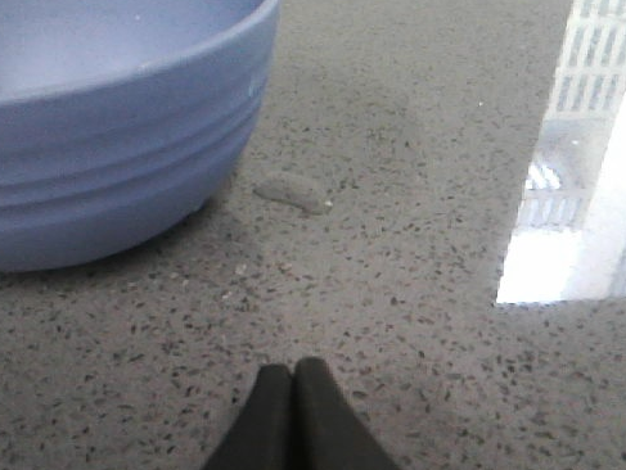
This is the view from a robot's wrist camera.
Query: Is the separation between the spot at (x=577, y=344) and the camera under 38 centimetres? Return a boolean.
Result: true
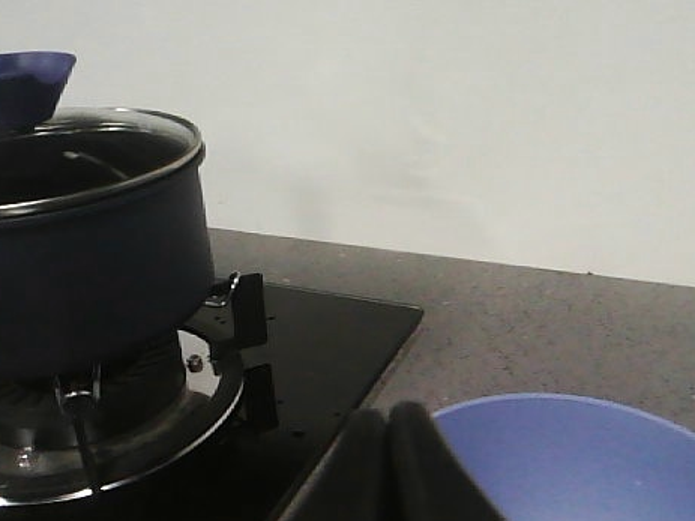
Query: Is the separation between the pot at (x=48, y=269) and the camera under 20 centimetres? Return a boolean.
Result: false
